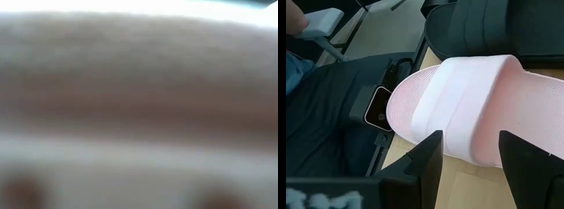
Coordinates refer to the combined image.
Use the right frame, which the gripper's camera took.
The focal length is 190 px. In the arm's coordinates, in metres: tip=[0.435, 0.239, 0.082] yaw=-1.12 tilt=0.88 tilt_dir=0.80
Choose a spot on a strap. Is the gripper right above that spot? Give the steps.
Strap: pixel (457, 99)
Going straight down, the gripper lands at: (485, 152)
Error right in the picture ≈ -0.018 m
Error up in the picture ≈ 0.044 m
Picture right, in the arm's axes = (cos(yaw), sin(yaw)) = (cos(-1.12), sin(-1.12)) = (0.436, -0.900)
Picture up, in the arm's axes = (-sin(yaw), cos(yaw)) = (0.900, 0.436)
Move = error right · picture right + error up · picture up = -0.018 · (0.436, -0.900) + 0.044 · (0.900, 0.436) = (0.032, 0.035) m
Target = tip + move = (0.435, 0.239) + (0.032, 0.035) = (0.467, 0.274) m
Distance to move = √(0.032² + 0.035²) = 0.047 m
Lined up (within 0.02 m)? 0.047 ≥ 0.02, so no
